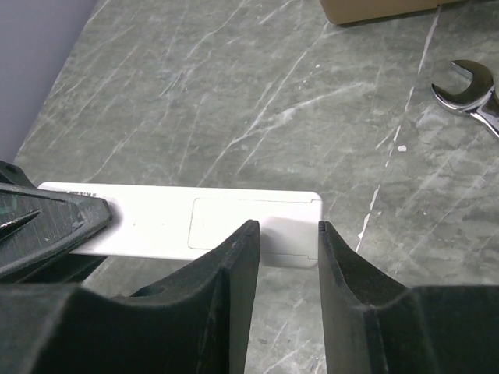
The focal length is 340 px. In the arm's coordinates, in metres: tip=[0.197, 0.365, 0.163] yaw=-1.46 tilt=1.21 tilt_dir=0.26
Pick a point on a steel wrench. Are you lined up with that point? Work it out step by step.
Steel wrench: at (475, 103)
Going straight down, the gripper lands at: (289, 229)
Error right in the picture ≈ 0.105 m
Error up in the picture ≈ 0.124 m
Picture right, in the arm's axes = (cos(yaw), sin(yaw)) = (cos(-1.46), sin(-1.46)) = (0.111, -0.994)
Picture up, in the arm's axes = (-sin(yaw), cos(yaw)) = (0.994, 0.111)
Move = error right × picture right + error up × picture up = 0.105 × (0.111, -0.994) + 0.124 × (0.994, 0.111) = (0.135, -0.091) m
Target = tip + move = (0.197, 0.365) + (0.135, -0.091) = (0.332, 0.274) m
Length of the move = √(0.135² + (-0.091)²) = 0.163 m
Lined up (within 0.02 m)? 0.163 ≥ 0.02, so no
